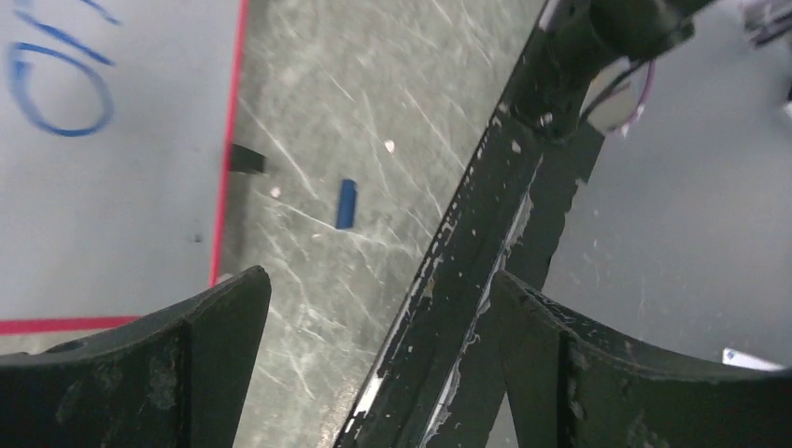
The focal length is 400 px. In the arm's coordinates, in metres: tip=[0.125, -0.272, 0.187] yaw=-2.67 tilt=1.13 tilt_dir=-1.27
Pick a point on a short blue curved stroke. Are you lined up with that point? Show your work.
Short blue curved stroke: at (21, 67)
Going straight down, the gripper lands at: (310, 292)
Error right in the image ≈ -0.142 m
Error up in the image ≈ 0.085 m
Image right, in the arm's axes = (cos(yaw), sin(yaw)) = (cos(-2.67), sin(-2.67)) = (-0.891, -0.454)
Image up, in the arm's axes = (-sin(yaw), cos(yaw)) = (0.454, -0.891)
Move = error right × image right + error up × image up = -0.142 × (-0.891, -0.454) + 0.085 × (0.454, -0.891) = (0.165, -0.011) m
Goal = tip + move = (0.125, -0.272) + (0.165, -0.011) = (0.290, -0.283) m
Length of the move = √(0.165² + (-0.011)²) = 0.165 m
Lined up (within 0.02 m)? 0.165 ≥ 0.02, so no
